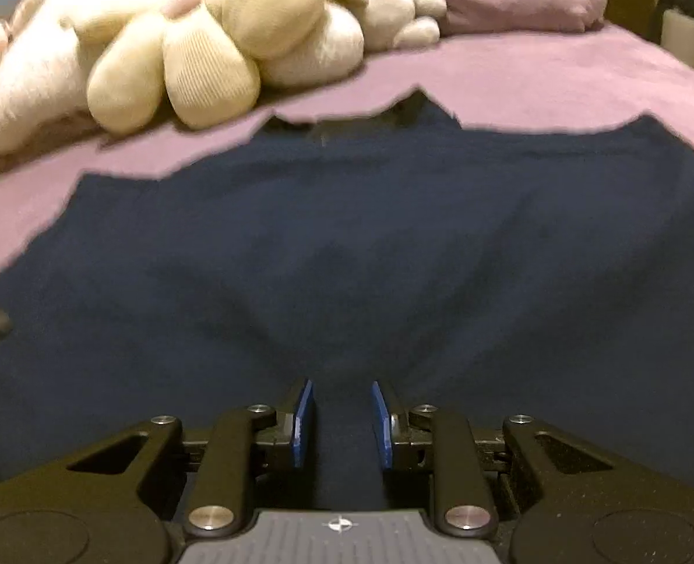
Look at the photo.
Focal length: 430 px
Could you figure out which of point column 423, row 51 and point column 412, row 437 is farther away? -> Point column 423, row 51.
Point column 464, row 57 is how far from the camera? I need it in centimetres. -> 58.7 cm.
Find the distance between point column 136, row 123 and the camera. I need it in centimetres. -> 62.8 cm.
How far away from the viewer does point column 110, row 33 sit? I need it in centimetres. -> 58.3 cm.
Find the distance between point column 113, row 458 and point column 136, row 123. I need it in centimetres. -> 70.2 cm.
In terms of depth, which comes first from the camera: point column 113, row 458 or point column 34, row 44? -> Point column 113, row 458.
